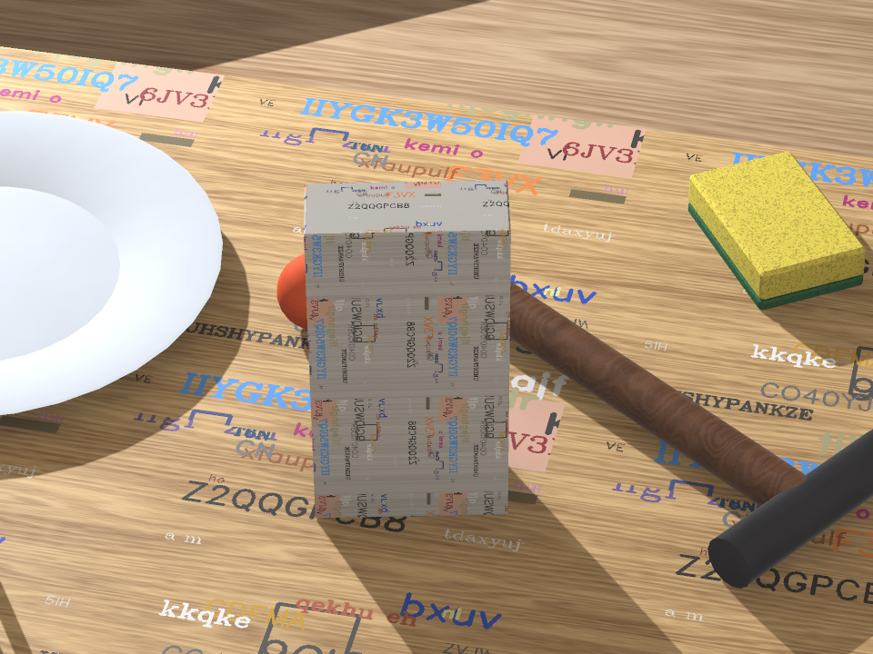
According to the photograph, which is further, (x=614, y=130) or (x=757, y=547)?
(x=614, y=130)

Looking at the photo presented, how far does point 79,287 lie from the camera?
66.54 inches

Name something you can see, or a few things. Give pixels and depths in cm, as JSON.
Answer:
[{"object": "box", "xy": [408, 347], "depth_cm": 149.3}]

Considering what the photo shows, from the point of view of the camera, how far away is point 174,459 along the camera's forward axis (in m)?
1.594

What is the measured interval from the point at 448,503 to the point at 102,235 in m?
0.280

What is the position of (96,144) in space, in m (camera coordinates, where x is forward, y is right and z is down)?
(1.769, -0.184, -0.099)

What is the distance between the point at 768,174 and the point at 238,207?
0.283m

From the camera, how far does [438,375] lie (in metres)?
1.504

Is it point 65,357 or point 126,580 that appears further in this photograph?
point 65,357

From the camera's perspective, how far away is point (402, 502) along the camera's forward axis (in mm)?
1555

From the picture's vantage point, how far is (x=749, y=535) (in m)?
1.512

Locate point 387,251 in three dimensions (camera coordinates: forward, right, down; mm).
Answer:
(1456, -22, -34)

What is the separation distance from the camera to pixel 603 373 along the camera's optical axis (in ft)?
5.274

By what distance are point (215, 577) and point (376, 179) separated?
12.40 inches

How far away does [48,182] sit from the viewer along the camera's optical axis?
1.756 m

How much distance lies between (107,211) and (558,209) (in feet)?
0.789

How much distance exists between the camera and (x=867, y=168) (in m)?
1.771

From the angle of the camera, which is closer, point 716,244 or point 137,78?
point 716,244
